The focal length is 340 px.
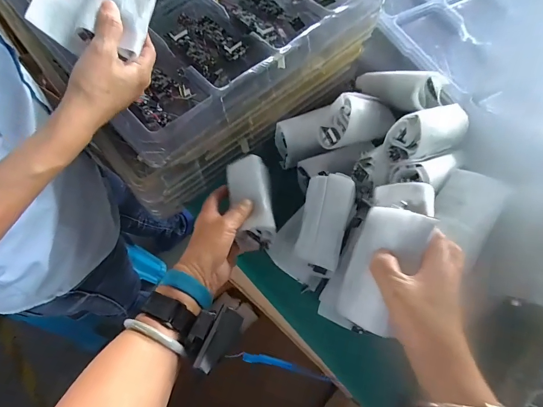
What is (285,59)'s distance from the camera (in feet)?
1.362

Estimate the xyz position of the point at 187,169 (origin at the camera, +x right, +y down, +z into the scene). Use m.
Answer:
(-0.111, -0.045, 0.441)

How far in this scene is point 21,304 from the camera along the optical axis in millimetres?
434

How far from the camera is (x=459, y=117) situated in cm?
46.4

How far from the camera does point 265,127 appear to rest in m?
0.499

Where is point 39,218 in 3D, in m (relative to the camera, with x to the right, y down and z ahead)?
(-0.265, 0.017, 0.371)

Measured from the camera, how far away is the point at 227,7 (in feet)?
1.531

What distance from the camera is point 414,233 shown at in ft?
1.072

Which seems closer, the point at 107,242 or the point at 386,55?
the point at 107,242

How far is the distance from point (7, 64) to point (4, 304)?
0.295 metres

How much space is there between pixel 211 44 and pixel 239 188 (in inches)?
7.62

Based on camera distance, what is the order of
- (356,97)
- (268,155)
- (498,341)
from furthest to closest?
(268,155)
(356,97)
(498,341)

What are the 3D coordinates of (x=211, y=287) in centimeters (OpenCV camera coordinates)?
(-6.5, 9.0, 36.0)

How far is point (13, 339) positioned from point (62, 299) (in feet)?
3.406

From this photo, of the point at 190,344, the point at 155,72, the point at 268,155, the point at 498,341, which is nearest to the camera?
the point at 190,344

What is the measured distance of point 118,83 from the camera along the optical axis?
0.305m

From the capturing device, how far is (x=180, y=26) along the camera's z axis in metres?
0.455

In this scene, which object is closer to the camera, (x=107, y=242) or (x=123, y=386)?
(x=123, y=386)

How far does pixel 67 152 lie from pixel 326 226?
0.281 metres

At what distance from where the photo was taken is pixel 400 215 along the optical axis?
33.4 cm

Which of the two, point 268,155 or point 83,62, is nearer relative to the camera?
point 83,62

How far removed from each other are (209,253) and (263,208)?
0.093m

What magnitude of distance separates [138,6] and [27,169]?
18.4 centimetres
